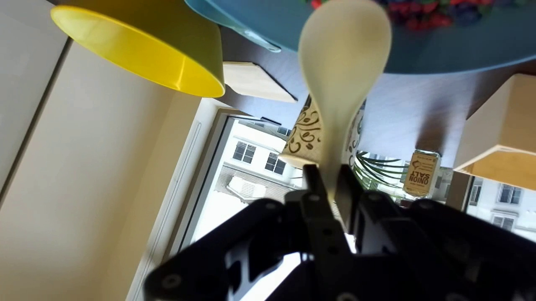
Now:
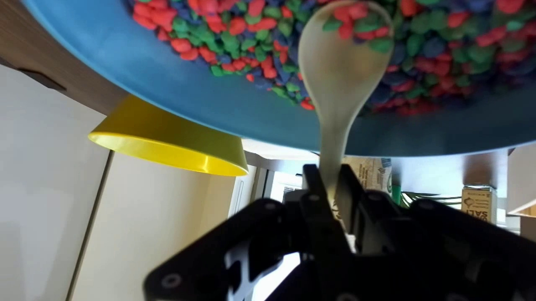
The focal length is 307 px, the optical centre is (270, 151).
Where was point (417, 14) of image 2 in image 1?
out of view
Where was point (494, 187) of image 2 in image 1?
[440, 154]
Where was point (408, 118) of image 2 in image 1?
[414, 33]
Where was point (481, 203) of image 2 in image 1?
[426, 167]
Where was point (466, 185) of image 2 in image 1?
[417, 149]
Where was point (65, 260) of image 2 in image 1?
out of view
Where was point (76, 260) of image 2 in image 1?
[7, 174]
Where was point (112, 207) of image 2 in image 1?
[54, 125]
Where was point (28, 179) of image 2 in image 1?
out of view
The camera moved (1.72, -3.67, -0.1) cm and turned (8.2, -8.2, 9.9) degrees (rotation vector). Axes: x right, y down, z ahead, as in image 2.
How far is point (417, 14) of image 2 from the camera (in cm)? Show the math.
Match in image 1: out of view, so can't triangulate
Depth: about 10.4 cm
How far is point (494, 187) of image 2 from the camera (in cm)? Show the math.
Match in image 1: (440, 154)
Lens distortion: small
Without the rotation = (440, 154) rotated by (-8.2, 8.2, -9.9) degrees = (505, 164)
Disparity in y = 164 - 187 = -23 px
Pixels from centre = 164 - 151 = 13 px
Depth = (focal length * move down - pixels from centre * move ahead) / disparity = (307 * (-3.67) - 13 * (-0.1)) / (-23) = (-1126.69 - (-1.3)) / (-23) = -1125.39 / (-23) = 48.9 cm
